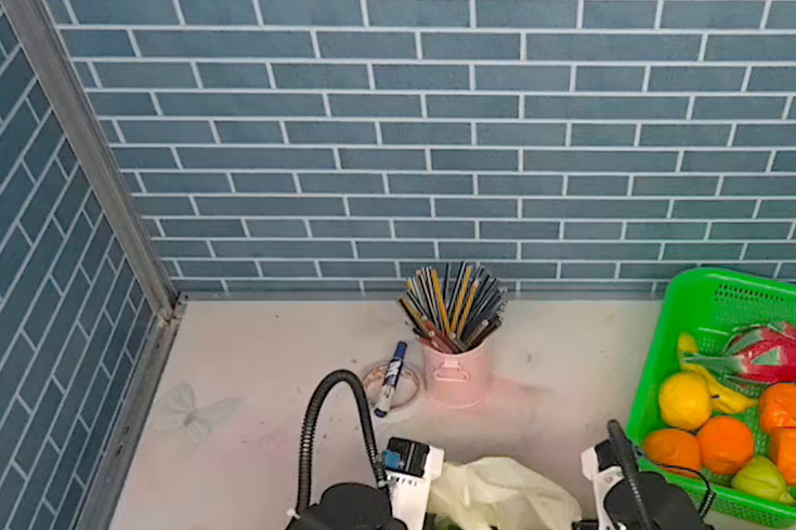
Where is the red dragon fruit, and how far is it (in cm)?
(766, 353), 106.5 cm
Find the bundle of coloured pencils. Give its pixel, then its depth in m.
(455, 308), 1.056 m
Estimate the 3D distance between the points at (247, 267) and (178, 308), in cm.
12.6
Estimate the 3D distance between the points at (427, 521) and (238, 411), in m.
0.499
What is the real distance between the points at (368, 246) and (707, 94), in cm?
53.1
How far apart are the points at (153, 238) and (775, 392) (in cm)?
91.8
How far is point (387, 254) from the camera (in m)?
1.210
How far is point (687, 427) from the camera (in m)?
1.022
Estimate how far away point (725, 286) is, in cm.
114.7
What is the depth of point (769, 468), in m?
0.970
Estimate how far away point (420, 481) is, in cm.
72.4
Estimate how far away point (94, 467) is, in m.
1.083
